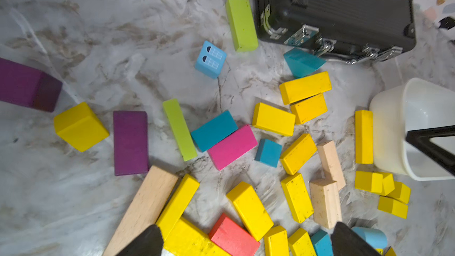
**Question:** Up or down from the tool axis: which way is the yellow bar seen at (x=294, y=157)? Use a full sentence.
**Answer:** In the gripper's own frame, the vertical direction toward the yellow bar seen at (x=294, y=157) is down.

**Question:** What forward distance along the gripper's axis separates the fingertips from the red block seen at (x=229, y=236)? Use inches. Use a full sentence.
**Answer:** The fingertips would draw level with the red block seen at (x=229, y=236) after a forward move of 2.9 in.

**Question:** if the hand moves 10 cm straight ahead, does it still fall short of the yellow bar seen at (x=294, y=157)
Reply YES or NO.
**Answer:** YES

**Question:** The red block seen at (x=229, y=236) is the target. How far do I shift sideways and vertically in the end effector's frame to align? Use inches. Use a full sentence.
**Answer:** The in-plane displacement from the gripper axis to the red block seen at (x=229, y=236) amounts to 0.8 in left and 4.4 in down.

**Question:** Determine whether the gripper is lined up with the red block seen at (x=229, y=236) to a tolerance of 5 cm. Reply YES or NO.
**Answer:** NO

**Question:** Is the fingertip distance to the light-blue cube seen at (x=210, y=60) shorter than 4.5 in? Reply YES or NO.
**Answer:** NO

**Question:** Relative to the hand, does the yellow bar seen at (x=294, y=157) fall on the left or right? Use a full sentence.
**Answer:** To bring the tool in line with the yellow bar seen at (x=294, y=157), nudge it right.

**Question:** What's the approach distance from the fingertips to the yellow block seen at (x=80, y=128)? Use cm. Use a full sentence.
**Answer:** Along the gripper's pointing direction, the yellow block seen at (x=80, y=128) lies ahead of the fingertips by 8.2 cm.

